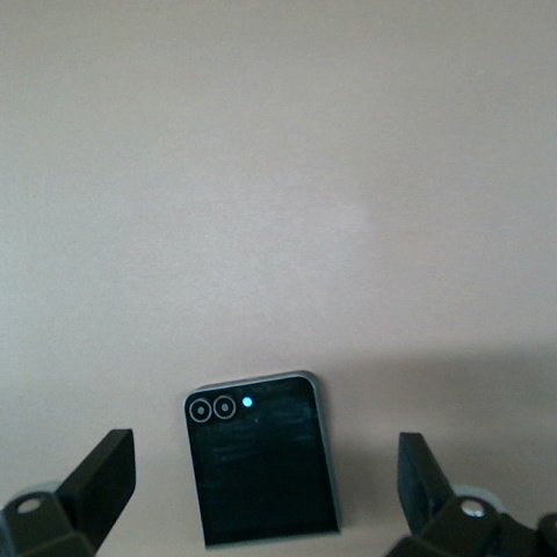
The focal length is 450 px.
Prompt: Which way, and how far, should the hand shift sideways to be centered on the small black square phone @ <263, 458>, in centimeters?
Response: left: 0.7

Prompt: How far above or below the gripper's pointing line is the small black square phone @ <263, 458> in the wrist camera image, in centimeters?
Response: down: 4.1

